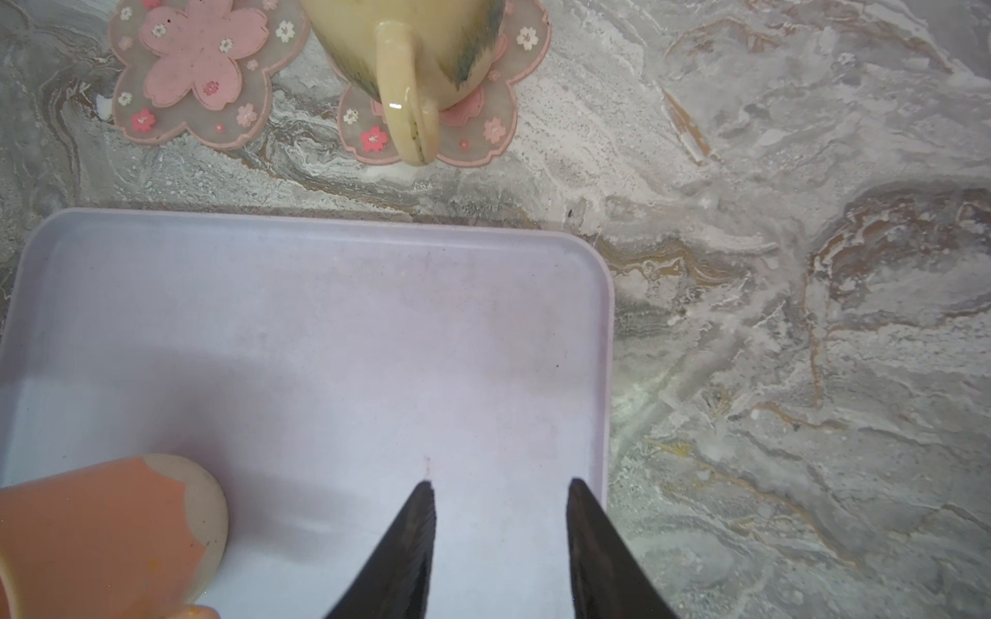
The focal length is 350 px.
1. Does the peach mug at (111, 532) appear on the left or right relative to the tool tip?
To line up with the peach mug at (111, 532), the gripper must shift left.
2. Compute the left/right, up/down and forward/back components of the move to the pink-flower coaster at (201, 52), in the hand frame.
To bring the fingertips to the pink-flower coaster at (201, 52), the gripper must move 0.210 meters left, 0.124 meters up and 0.240 meters forward.
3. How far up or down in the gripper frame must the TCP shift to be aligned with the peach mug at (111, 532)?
The up/down offset of the peach mug at (111, 532) from the tool axis, in the gripper's frame, is 0.062 meters down.
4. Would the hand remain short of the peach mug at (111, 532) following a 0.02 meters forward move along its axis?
yes
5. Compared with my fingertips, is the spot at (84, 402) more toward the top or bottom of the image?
The spot at (84, 402) is nearer the top of the image than the fingertips.
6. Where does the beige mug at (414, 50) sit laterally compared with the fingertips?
The horizontal offset in the image from the tool tip to the beige mug at (414, 50) is 0.034 meters left.
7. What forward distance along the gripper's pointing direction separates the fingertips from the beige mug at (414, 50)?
Counting only the direction the gripper points, the beige mug at (414, 50) is ahead of the jaw tips by 0.121 meters.
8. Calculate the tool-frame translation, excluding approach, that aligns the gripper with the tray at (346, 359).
In the end effector's frame, pointing the fingers straight at the tray at (346, 359) calls for a shift of 0.091 meters left and 0.039 meters down.
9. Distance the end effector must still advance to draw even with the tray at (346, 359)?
To be level with the tray, the gripper must still advance 0.115 meters.
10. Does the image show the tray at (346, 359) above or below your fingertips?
In the image, the tray at (346, 359) is above the fingertips.
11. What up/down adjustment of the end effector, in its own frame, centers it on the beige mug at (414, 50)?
To line the gripper up with the beige mug at (414, 50) in its own frame, it must move 0.111 meters up.
